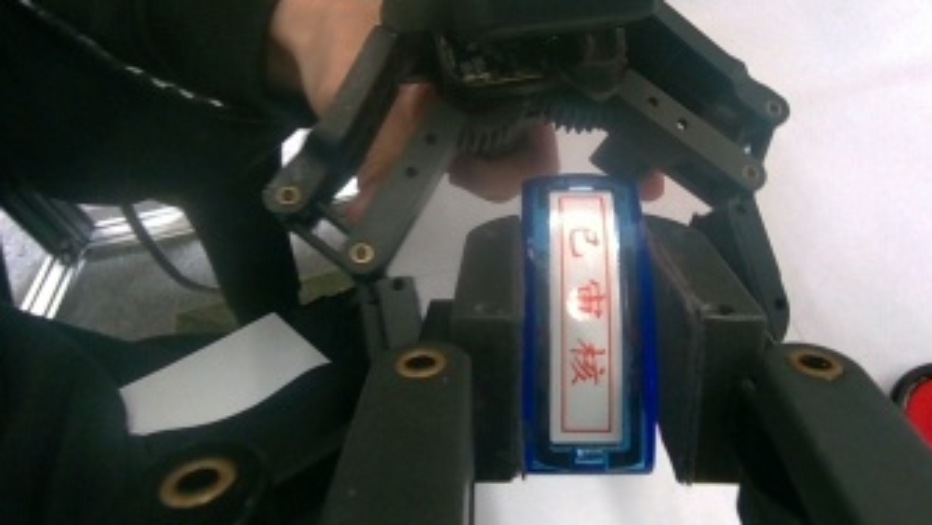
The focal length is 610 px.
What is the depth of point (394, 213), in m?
0.145
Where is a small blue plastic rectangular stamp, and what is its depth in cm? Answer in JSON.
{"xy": [590, 302], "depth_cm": 9.0}
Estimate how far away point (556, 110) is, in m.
0.167
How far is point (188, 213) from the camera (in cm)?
45.2
